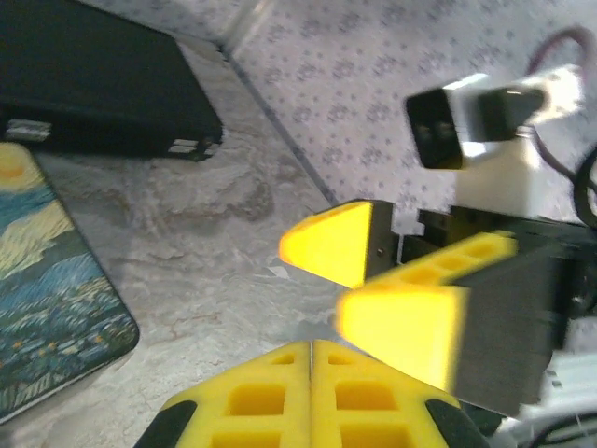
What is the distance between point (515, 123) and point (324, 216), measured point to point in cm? The vector from point (515, 123) to point (324, 216) has a length of 11 cm.
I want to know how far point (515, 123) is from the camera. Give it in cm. Point (515, 123) sits 15 cm from the camera.
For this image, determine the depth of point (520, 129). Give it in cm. The distance from the camera to point (520, 129) comes out to 15 cm.
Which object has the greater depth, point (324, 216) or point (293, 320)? From the camera's viewpoint, the farther of point (324, 216) and point (293, 320) is point (293, 320).
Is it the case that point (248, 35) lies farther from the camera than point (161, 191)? Yep
